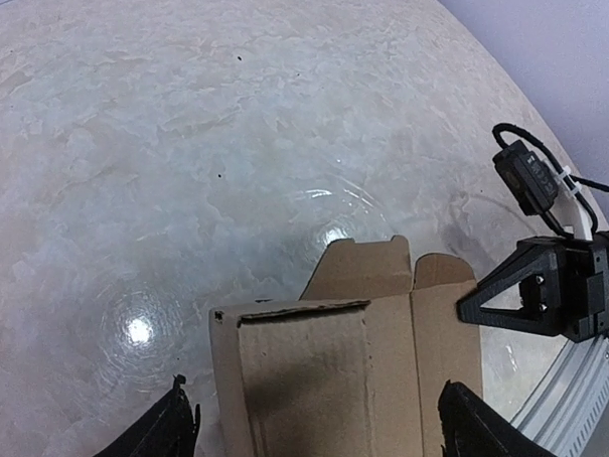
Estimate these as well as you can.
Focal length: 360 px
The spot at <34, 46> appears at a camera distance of 27.2 centimetres.
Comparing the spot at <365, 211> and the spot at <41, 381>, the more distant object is the spot at <365, 211>.
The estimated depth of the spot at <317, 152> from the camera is 32.3 centimetres.
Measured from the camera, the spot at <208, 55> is 33.5 centimetres away.
